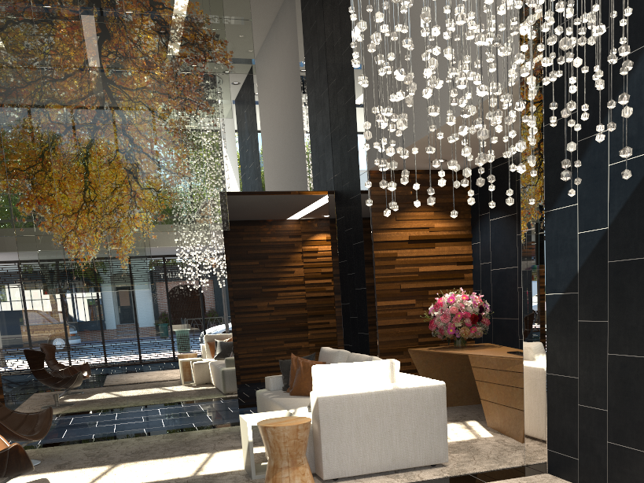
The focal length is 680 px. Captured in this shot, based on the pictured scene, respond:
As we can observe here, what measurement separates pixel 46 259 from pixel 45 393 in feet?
5.97

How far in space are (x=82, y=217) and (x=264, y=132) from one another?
2695 millimetres

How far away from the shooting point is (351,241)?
8.91 meters

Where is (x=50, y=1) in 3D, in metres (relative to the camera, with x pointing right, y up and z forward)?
(-2.77, 2.35, 7.95)

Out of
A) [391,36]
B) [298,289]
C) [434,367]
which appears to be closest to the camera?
[391,36]

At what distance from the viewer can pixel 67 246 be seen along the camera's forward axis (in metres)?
7.70

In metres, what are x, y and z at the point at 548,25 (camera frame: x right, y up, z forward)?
(1.05, 0.96, 3.44)

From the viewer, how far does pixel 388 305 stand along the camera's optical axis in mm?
8147

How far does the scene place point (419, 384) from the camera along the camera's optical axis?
16.6 ft

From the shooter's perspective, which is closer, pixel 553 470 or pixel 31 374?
pixel 553 470

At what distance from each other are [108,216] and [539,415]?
205 inches

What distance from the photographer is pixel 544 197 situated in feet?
15.8

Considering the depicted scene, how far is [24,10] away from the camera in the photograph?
25.8ft

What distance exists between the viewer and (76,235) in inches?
305

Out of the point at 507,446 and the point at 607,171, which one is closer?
the point at 607,171

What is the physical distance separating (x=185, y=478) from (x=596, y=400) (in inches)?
125

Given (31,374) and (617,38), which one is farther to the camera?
(31,374)

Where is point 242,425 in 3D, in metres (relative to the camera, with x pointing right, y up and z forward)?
(-0.65, -1.46, 5.33)

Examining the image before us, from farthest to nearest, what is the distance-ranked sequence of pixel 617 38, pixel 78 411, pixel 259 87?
1. pixel 259 87
2. pixel 78 411
3. pixel 617 38

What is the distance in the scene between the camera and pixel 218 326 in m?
8.95

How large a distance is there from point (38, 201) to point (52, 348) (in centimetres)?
185

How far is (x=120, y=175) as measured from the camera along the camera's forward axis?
794 centimetres

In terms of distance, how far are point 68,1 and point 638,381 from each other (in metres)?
6.87
